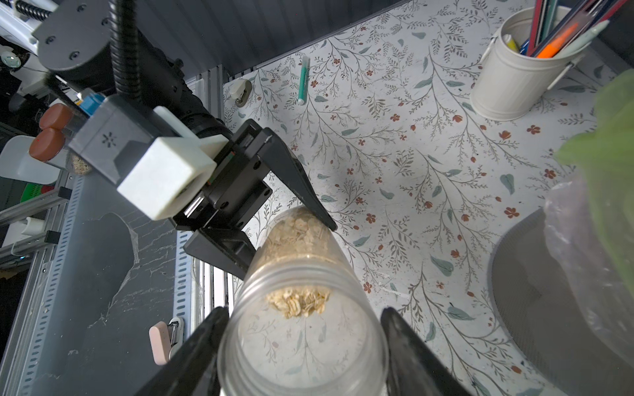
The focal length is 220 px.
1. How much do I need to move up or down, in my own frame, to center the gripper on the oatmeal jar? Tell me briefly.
Go 0.003 metres down.
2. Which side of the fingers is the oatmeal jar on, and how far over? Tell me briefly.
That's 0.008 metres left.
